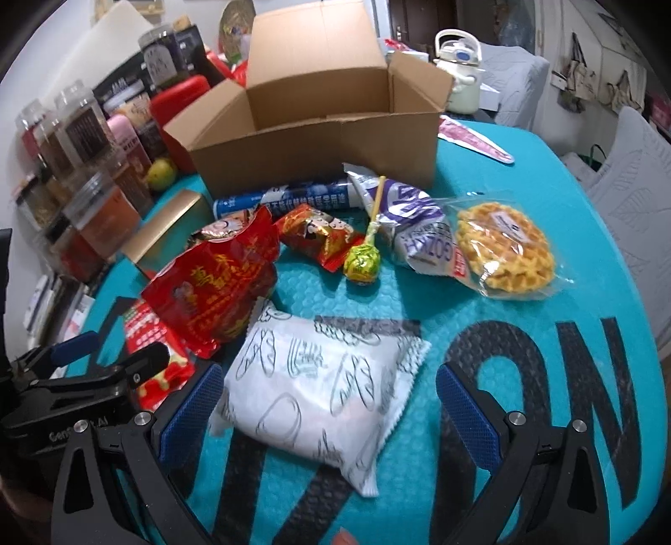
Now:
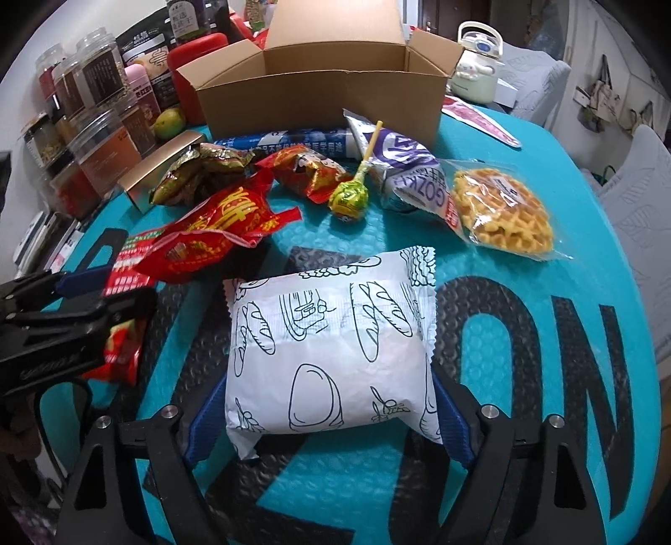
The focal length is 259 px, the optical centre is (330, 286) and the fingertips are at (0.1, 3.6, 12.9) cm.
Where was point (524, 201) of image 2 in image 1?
[526, 237]
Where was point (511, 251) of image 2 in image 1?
[517, 291]
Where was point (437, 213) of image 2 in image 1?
[447, 269]
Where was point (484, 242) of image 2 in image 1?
[491, 286]
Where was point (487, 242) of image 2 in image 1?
[495, 286]
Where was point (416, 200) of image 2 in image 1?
[428, 262]
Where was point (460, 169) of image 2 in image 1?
[462, 210]
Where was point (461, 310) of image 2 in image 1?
[475, 357]
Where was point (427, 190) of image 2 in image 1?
[437, 248]
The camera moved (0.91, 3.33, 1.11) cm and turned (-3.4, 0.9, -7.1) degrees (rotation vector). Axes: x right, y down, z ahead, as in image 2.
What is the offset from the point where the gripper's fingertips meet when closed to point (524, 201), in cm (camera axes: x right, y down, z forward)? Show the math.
Same point in image 1: (526, 237)
Lens distortion: too large to triangulate
Estimated depth ≈ 14.2 cm
Right of the camera ≈ 14.2 cm
Down from the camera ≈ -6.2 cm
From the fingertips = (right, down, depth) − fingertips = (14.2, -6.2, 14.2) − (0.1, 3.6, 12.9) = (14.1, -9.8, 1.3) cm
Is that point where the fingertips would close? no
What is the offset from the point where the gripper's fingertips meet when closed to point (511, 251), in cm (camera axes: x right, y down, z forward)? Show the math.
Same point in image 1: (517, 291)
Lens distortion: too large to triangulate
Estimated depth ≈ 13.6 cm
Right of the camera ≈ 11.7 cm
Down from the camera ≈ -2.3 cm
From the fingertips = (right, down, depth) − fingertips = (11.7, -2.3, 13.6) − (0.1, 3.6, 12.9) = (11.6, -5.9, 0.7) cm
Is that point where the fingertips would close? no
